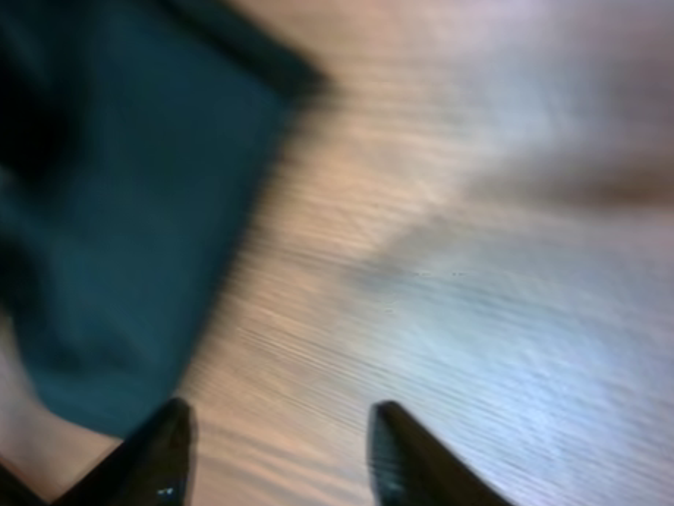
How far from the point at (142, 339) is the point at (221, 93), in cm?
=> That's roughly 11.3 cm.
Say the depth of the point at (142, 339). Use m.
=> That's 0.201 m.
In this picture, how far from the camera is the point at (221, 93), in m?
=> Roughly 0.152 m from the viewpoint.
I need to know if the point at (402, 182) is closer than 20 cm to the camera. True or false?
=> true
